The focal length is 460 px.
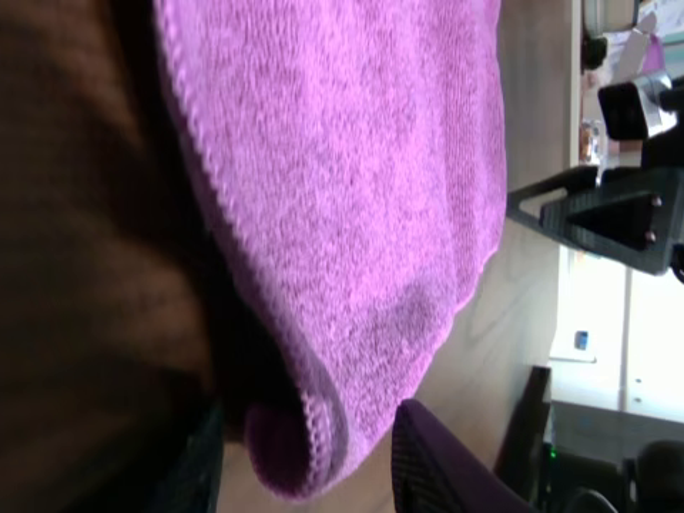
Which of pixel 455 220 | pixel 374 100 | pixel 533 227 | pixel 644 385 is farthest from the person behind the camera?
pixel 644 385

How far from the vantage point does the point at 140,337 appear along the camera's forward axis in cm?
8.1

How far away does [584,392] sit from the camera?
3.09 m

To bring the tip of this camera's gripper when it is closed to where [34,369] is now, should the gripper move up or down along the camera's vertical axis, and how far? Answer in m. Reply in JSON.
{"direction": "up", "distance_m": 0.017}

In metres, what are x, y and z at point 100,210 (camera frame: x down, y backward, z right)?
(-0.008, -0.073, -0.040)

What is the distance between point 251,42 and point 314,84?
2.6 cm

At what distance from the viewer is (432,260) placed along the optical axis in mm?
208

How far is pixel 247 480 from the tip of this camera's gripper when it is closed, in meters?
0.03

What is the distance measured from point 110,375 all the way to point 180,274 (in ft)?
0.07

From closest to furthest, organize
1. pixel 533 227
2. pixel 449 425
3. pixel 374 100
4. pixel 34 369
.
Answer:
pixel 34 369 → pixel 374 100 → pixel 449 425 → pixel 533 227

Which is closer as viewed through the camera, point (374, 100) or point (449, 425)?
point (374, 100)

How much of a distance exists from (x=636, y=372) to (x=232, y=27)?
3.45 m

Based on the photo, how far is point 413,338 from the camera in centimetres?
18.0

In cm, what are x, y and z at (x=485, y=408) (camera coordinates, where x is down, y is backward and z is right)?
(11.6, -36.4, 10.9)

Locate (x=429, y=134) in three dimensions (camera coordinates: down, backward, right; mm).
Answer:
(-53, -206, 38)

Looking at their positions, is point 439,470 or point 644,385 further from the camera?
point 644,385

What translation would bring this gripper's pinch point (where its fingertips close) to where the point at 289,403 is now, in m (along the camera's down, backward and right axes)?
(0.000, -0.011, -0.003)

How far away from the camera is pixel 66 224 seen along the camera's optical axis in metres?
0.07

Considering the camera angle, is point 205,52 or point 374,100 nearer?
point 205,52

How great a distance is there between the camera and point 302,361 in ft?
0.33

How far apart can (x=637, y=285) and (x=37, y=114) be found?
3329mm

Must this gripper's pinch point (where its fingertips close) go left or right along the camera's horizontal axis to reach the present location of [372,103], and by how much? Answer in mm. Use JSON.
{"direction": "right", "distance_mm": 19}

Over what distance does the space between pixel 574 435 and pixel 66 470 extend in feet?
10.65

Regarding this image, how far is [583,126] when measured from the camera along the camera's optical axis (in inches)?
45.57

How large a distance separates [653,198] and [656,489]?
0.25 metres

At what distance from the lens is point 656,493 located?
0.39 m

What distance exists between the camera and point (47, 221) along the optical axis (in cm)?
6.6
